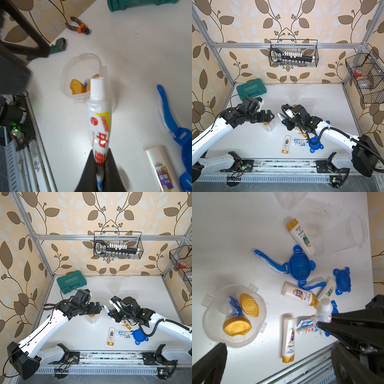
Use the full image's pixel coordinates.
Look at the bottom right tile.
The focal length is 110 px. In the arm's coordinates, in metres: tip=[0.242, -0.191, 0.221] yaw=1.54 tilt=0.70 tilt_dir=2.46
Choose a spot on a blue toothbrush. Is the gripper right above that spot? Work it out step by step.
Blue toothbrush: at (234, 306)
Where the gripper would land: (254, 324)
Error right in the picture ≈ -0.030 m
Error up in the picture ≈ 0.028 m
Picture right, in the arm's axes = (cos(yaw), sin(yaw)) = (cos(1.54), sin(1.54)) = (0.031, 1.000)
Picture up, in the arm's axes = (-sin(yaw), cos(yaw)) = (-1.000, 0.031)
Move = error right · picture right + error up · picture up = -0.030 · (0.031, 1.000) + 0.028 · (-1.000, 0.031) = (-0.029, -0.029) m
Goal = tip + move = (0.242, -0.191) + (-0.029, -0.029) = (0.213, -0.220) m
Length of the move = √((-0.029)² + (-0.029)²) = 0.041 m
Lined up (within 0.02 m)? 0.041 ≥ 0.02, so no
